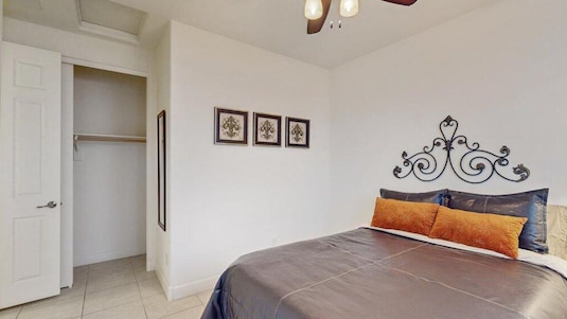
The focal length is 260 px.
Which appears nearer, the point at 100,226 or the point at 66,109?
the point at 66,109

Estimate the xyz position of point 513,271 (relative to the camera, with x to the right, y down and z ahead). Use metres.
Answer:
(1.29, 0.63, 1.44)

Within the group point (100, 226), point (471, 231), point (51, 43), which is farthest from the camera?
point (100, 226)

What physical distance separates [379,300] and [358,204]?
228 cm

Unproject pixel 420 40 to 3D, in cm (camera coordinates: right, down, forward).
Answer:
(144, -124, 277)

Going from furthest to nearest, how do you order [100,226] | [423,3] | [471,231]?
[100,226] > [423,3] > [471,231]

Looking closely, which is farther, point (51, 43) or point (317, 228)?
point (317, 228)

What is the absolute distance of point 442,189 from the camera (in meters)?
2.51

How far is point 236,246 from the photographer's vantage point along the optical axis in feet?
9.64

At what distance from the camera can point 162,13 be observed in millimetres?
2444

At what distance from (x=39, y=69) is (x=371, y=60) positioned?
3.44 metres

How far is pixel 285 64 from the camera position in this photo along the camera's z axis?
342 cm

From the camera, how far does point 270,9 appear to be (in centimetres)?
241

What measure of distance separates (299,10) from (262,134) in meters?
1.36

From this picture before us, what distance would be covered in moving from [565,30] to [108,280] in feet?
15.3

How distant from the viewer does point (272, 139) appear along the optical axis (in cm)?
328

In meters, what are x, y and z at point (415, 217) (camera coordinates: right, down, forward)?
(1.13, 0.50, 2.20)

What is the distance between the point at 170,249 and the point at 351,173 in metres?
2.32

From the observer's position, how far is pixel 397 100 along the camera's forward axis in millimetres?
2965

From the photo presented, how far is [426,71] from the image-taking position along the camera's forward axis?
2710mm

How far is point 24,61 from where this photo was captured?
2397 mm

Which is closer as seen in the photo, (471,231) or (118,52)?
(471,231)

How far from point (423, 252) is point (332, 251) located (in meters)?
0.63
